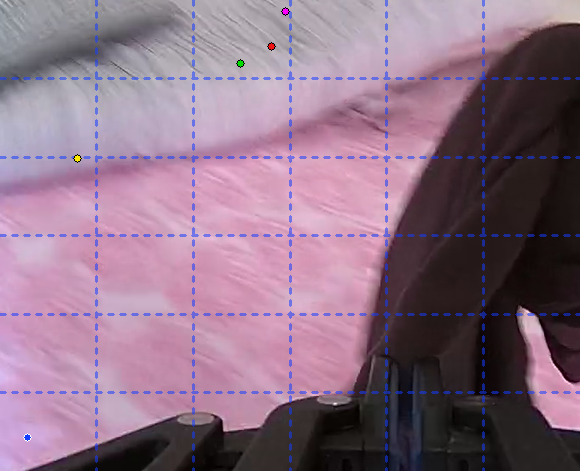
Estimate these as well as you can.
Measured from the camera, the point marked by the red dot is 85.5 cm away.
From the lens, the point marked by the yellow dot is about 75.1 cm away.
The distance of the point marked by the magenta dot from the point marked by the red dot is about 6.9 cm.
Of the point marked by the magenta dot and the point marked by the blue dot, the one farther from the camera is the point marked by the magenta dot.
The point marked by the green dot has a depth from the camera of 82.9 cm.
